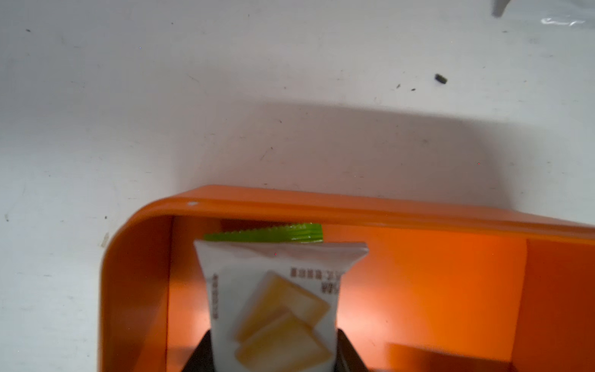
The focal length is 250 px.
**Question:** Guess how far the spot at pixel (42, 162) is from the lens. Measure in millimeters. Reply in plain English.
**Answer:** The camera is separated from the spot at pixel (42, 162) by 116 millimeters.

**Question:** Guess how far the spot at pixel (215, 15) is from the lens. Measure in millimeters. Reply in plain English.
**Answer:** The camera is separated from the spot at pixel (215, 15) by 120 millimeters.

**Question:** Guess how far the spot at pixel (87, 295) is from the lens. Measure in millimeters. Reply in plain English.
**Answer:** The camera is separated from the spot at pixel (87, 295) by 122 millimeters.

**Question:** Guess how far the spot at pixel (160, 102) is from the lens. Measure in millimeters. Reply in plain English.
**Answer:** The camera is separated from the spot at pixel (160, 102) by 120 millimeters.

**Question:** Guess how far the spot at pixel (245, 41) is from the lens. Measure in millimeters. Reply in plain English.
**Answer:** The camera is separated from the spot at pixel (245, 41) by 122 millimeters.

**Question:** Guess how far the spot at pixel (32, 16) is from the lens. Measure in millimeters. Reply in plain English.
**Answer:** The camera is separated from the spot at pixel (32, 16) by 112 millimeters.

